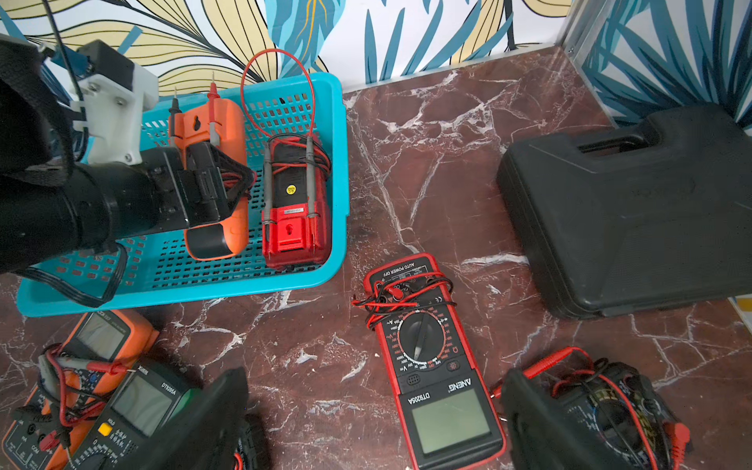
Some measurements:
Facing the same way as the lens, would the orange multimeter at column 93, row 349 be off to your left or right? left
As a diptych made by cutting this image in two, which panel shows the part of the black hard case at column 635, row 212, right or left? right
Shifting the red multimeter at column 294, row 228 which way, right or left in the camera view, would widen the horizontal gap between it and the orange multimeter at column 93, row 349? right
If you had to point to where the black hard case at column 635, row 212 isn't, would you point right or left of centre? left
